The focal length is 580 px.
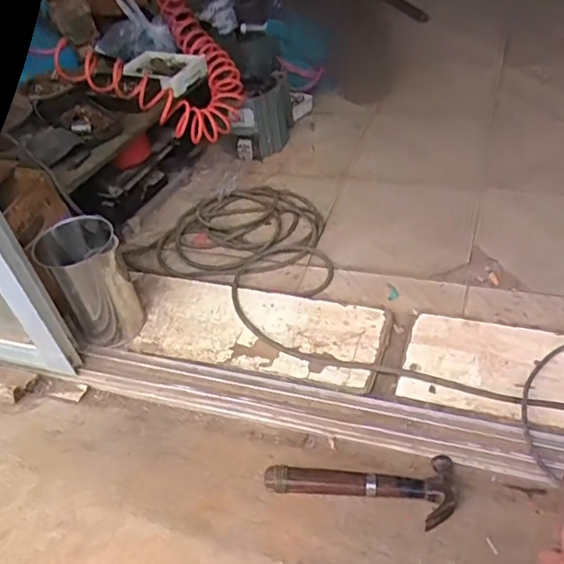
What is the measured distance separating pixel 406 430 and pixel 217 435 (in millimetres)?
294

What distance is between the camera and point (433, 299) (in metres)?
1.142

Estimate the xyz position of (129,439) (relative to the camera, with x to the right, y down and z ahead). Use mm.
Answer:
(-237, 245, 907)

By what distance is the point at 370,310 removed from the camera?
1.101 metres

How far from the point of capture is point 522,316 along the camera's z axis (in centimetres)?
108.2

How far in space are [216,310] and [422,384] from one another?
433 mm

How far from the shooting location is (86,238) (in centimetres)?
106.8

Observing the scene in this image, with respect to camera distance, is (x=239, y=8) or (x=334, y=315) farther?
(x=239, y=8)

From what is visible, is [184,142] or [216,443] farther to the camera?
[184,142]

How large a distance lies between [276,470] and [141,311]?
49.1cm

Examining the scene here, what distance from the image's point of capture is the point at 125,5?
168.8 cm

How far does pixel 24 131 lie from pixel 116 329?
21.76 inches

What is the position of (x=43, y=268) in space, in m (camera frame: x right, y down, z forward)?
(-0.398, -0.023, 0.974)

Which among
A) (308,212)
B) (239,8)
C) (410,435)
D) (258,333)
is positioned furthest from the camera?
(239,8)

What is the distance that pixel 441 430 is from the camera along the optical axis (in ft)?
2.850

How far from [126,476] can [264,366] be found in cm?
30.2

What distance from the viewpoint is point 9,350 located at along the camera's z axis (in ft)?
3.440

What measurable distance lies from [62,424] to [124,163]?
61.7 centimetres

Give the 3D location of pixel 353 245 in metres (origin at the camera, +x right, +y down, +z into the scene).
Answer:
(0.159, -0.082, 1.304)

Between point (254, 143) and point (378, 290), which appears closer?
point (378, 290)

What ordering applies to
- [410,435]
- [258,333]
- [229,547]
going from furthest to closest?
[258,333] > [410,435] > [229,547]

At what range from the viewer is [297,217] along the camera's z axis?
142.0cm

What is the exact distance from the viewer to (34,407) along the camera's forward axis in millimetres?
1002
